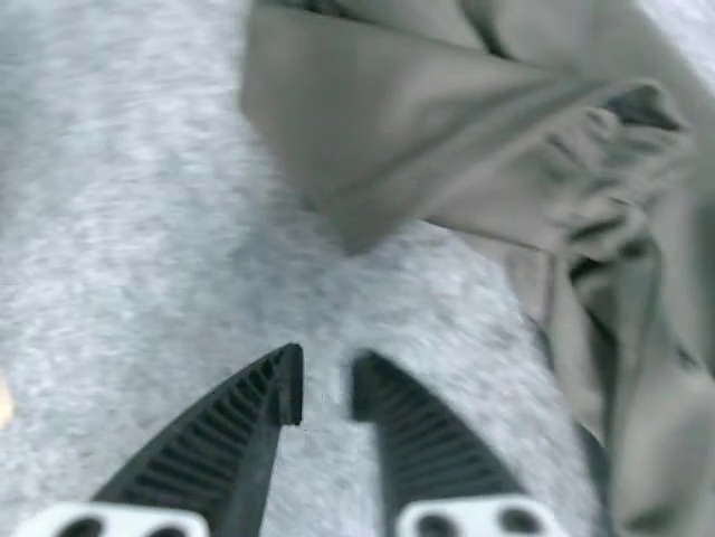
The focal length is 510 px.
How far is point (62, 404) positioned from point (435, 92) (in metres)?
0.147

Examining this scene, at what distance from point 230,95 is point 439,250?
0.092 m

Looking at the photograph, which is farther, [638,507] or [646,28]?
[646,28]

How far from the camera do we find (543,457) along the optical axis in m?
0.171

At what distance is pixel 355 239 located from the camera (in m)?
0.161

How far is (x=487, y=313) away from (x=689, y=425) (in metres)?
0.066

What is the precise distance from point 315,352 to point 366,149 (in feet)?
0.224

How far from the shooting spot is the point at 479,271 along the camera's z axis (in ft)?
0.591

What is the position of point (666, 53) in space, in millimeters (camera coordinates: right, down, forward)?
(121, -80, 195)

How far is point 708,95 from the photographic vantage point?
191mm

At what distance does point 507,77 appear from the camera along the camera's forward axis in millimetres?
150

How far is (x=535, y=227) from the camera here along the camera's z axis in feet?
0.507

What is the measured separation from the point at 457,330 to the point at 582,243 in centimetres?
4.9

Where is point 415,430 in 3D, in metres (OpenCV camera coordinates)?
(0.012, 0.032, 0.096)

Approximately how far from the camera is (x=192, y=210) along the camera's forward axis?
171mm

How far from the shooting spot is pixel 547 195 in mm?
154

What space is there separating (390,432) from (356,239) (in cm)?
7.6

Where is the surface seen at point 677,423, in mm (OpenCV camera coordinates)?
(96, 47, 149)

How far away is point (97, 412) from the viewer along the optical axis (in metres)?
0.157
